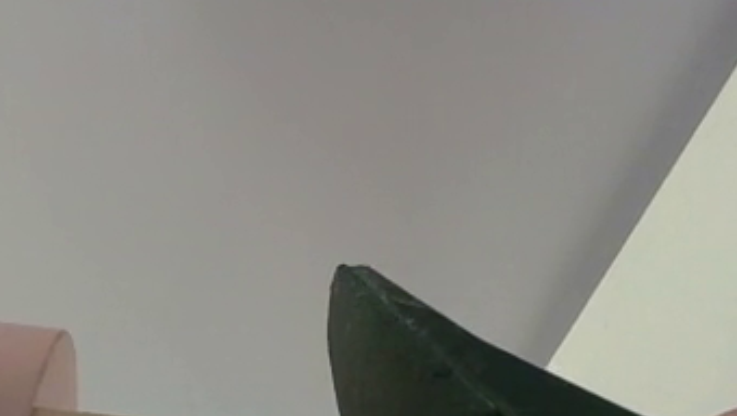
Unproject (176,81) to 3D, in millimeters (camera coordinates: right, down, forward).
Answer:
(-65, -43, 315)

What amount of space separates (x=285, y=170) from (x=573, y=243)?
118 mm

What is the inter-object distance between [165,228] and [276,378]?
0.369 ft

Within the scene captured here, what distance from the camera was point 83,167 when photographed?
341 mm

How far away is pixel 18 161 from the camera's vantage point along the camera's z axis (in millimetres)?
334

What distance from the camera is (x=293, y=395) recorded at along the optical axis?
45.9cm

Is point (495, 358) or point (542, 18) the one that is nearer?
point (495, 358)

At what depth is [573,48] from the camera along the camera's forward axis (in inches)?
12.64

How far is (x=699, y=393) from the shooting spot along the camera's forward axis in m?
0.31

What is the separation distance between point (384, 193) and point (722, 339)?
122 mm

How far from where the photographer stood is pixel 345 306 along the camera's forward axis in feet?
0.46

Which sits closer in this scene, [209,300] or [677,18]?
[677,18]

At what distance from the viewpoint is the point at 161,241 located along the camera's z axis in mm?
375

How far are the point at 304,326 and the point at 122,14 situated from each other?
18.0 centimetres

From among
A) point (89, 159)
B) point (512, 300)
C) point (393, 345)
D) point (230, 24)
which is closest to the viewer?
point (393, 345)

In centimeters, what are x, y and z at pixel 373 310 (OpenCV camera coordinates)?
(0.0, 1.3, 12.4)

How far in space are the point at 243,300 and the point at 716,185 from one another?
187 millimetres

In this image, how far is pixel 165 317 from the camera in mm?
409

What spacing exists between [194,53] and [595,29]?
12.6 cm

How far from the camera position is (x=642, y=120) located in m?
0.34

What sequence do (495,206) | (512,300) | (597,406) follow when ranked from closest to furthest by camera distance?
(597,406), (495,206), (512,300)

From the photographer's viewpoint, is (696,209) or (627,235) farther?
(627,235)

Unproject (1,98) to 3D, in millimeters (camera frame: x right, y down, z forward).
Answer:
(-128, -38, 311)
